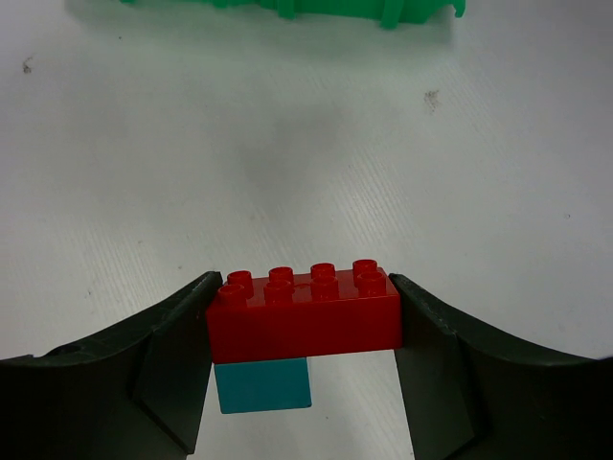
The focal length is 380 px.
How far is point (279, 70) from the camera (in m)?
0.322
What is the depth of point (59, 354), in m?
0.072
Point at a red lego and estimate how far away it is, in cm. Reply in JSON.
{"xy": [283, 315], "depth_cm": 12.2}
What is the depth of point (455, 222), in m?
0.291
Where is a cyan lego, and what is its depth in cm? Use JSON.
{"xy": [259, 385], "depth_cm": 12.8}
